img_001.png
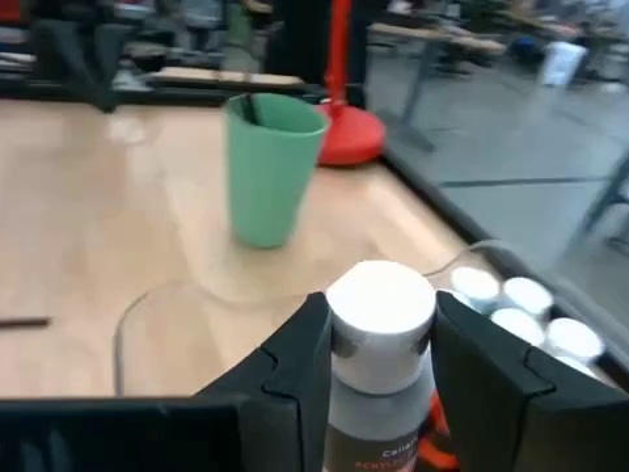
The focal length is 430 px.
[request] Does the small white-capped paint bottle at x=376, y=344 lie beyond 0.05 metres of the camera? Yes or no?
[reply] Yes.
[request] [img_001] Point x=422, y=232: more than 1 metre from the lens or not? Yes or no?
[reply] No.
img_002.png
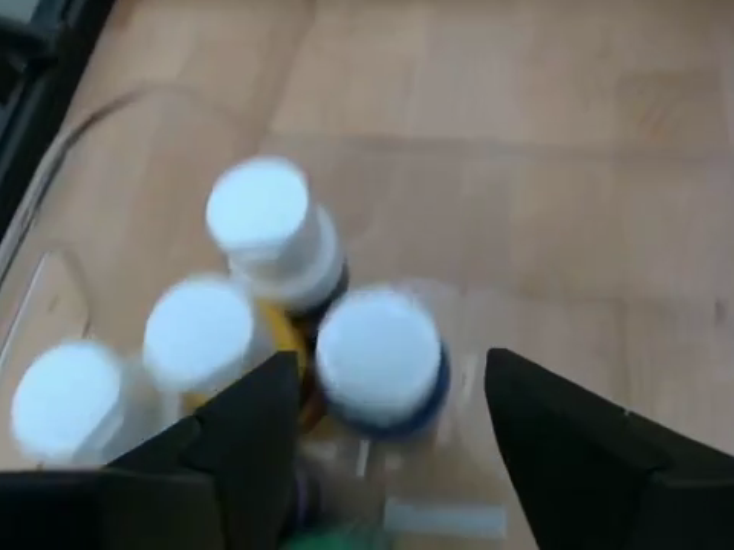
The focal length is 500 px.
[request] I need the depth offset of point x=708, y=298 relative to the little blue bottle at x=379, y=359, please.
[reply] It's 0.10 metres deeper.
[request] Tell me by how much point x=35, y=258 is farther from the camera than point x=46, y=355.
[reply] About 0.13 metres.
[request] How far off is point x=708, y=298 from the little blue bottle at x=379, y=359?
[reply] About 0.17 metres apart.
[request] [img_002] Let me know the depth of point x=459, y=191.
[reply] Close to 0.23 metres.
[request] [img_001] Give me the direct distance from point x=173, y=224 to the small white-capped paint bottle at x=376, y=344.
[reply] Roughly 0.38 metres.
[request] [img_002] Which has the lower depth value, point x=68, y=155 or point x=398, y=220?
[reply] Point x=398, y=220, I think.
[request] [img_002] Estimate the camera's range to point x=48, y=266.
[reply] Close to 0.24 metres.
